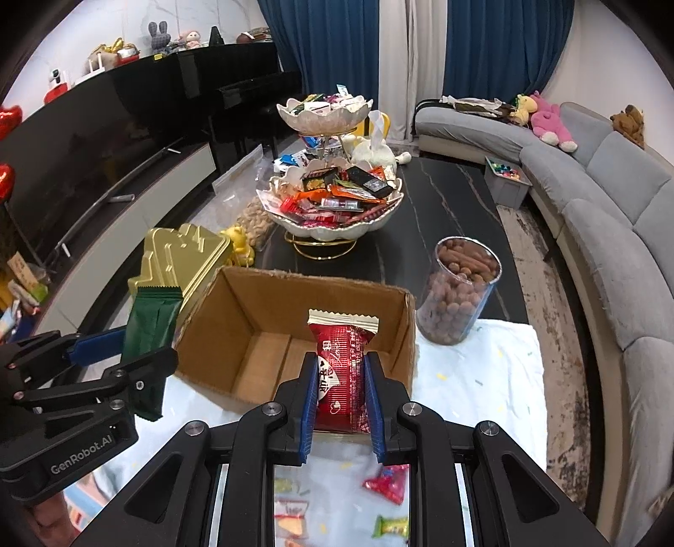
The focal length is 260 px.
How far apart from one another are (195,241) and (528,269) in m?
1.31

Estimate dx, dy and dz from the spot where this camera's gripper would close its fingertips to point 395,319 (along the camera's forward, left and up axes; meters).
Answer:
(0.179, -0.065, 0.001)

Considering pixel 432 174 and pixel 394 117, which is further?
pixel 394 117

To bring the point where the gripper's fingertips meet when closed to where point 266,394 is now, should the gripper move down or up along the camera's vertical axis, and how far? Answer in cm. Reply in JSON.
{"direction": "down", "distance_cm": 11.3}

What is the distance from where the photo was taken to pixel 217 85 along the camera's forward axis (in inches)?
52.04

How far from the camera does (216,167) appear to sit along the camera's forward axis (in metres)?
1.47

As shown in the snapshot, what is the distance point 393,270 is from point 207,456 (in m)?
0.47

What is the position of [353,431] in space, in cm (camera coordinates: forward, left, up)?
(10.3, -0.6, -6.3)

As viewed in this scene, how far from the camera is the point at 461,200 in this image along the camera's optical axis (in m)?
0.67

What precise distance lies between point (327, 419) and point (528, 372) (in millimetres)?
396

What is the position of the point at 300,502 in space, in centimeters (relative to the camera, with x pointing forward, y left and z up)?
(24.4, 5.1, -26.9)

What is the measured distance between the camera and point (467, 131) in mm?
1315

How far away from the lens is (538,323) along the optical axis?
83.1 centimetres

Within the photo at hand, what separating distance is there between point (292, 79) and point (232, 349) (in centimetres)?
246.9

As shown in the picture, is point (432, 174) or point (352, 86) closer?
point (432, 174)

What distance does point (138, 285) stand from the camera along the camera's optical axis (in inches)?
11.32

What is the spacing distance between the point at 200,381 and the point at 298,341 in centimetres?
16.4

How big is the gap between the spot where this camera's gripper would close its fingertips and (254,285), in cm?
21.7

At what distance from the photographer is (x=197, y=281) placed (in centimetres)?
36.0

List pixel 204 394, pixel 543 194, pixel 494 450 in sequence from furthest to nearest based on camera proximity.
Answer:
pixel 543 194 > pixel 204 394 > pixel 494 450

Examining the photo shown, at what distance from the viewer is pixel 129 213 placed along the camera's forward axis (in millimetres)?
910

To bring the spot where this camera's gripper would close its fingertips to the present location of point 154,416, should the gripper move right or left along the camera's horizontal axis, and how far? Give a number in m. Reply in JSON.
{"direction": "left", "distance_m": 0.115}

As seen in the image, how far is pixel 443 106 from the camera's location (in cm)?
147.8

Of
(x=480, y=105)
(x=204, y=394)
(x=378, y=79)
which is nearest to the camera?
(x=204, y=394)

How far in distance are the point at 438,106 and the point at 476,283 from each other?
190.9 cm

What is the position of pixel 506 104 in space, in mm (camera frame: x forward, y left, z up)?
(1357, -1323, 1483)

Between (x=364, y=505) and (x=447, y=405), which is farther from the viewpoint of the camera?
(x=447, y=405)
